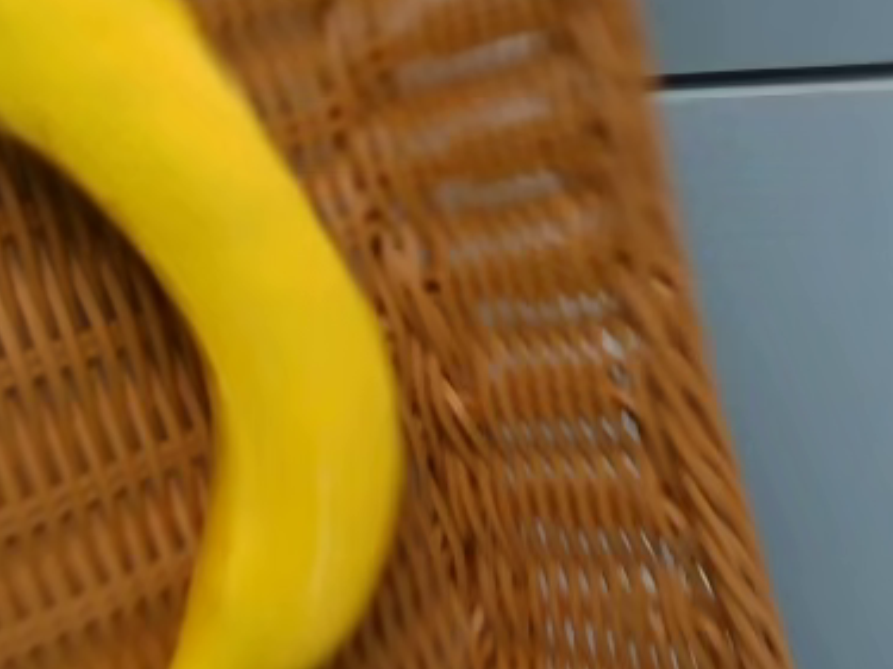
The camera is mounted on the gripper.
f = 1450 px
how far r the fingers from the banana at (167, 167)
A: 1.4 centimeters B: 13.9 centimeters C: 6.4 centimeters D: 3.0 centimeters
B
